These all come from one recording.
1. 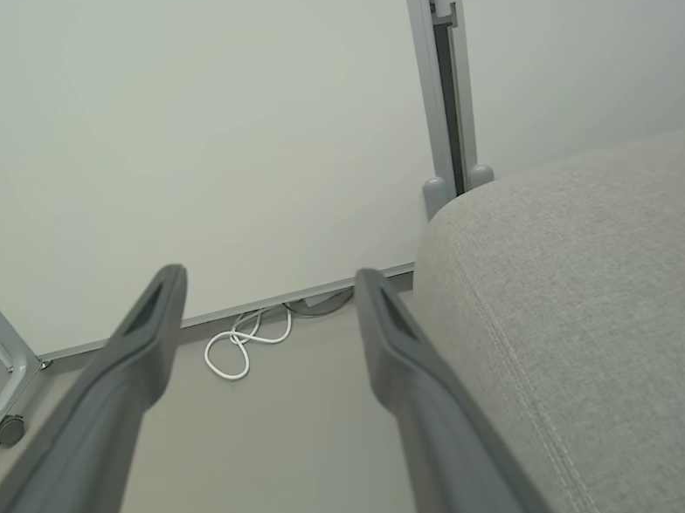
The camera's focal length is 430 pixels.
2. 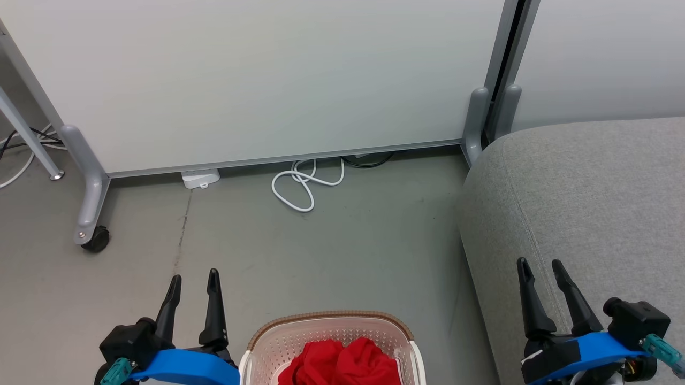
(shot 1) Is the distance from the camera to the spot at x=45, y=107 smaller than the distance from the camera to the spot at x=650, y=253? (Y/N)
N.
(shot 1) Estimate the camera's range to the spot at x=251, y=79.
Roughly 66.0cm.
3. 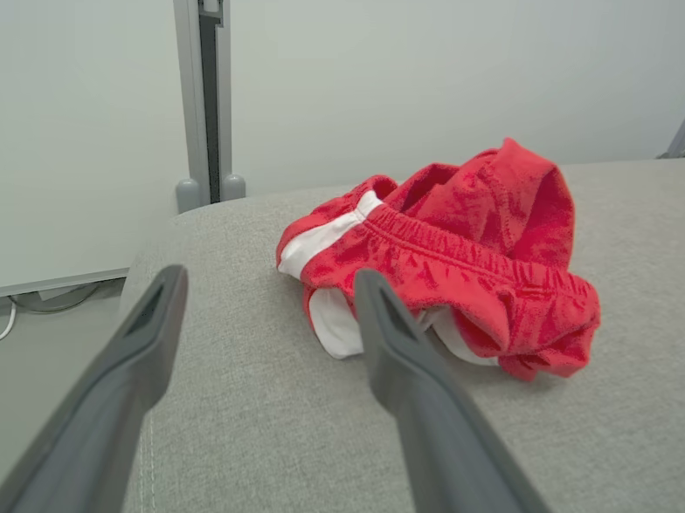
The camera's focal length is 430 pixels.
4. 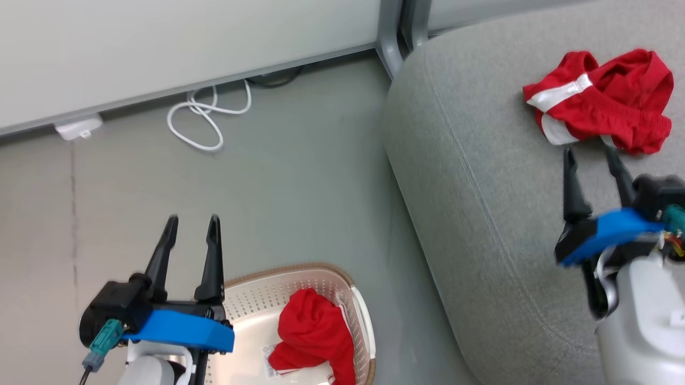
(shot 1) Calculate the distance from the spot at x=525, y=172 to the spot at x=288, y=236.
Roughly 44.1cm.
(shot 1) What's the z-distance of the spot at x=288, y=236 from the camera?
Roughly 81.3cm.
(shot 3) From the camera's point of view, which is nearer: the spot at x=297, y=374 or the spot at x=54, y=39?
The spot at x=297, y=374.
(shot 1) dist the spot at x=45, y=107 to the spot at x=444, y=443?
Roughly 80.9cm.
